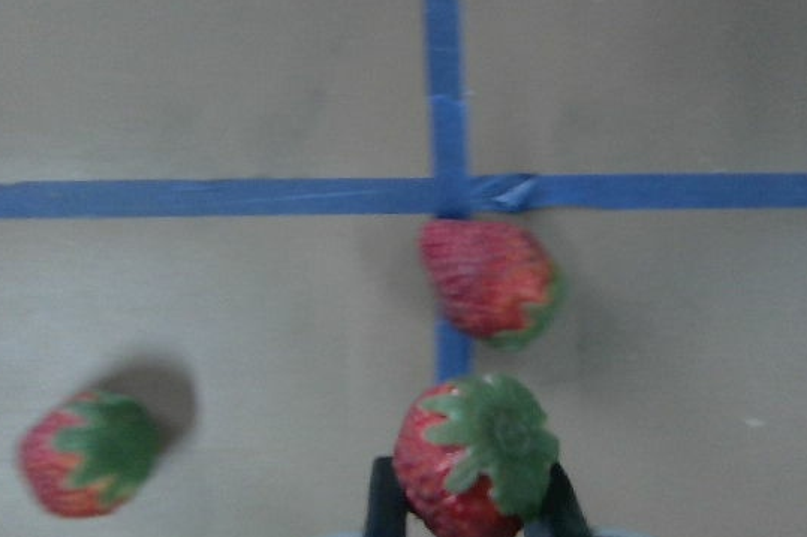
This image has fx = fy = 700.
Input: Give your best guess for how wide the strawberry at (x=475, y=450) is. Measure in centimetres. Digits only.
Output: 3.1
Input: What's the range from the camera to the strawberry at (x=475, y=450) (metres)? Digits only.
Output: 0.132
